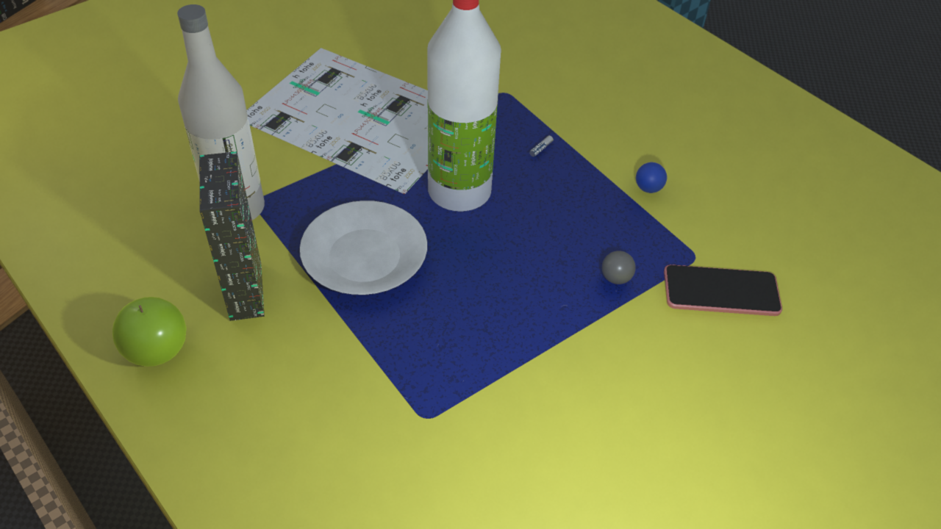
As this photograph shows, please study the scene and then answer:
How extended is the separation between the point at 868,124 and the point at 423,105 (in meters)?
1.858

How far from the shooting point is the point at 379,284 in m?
1.122

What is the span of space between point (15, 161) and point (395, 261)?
56.9cm

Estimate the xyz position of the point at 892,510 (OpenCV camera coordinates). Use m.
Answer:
(0.447, 0.261, 0.958)

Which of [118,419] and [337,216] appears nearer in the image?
[118,419]

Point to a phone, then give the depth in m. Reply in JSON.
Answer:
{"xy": [722, 290], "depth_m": 1.139}

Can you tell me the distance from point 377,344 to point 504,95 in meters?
0.503

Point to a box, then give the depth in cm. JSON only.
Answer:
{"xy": [231, 234], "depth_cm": 98.5}

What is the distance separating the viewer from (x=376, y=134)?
1.326 m

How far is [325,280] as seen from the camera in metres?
1.116

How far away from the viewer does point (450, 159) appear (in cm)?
116.0

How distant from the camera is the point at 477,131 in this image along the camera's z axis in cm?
112.8

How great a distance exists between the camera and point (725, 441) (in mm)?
1007

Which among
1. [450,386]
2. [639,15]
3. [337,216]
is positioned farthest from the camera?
[639,15]

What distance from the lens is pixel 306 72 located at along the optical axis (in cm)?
141.6

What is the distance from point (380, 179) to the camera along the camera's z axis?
1.263 m

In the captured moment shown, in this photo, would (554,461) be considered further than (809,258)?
No

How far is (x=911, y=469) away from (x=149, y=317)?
0.856m

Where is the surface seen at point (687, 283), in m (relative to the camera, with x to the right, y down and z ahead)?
(0.274, 0.025, 1.144)
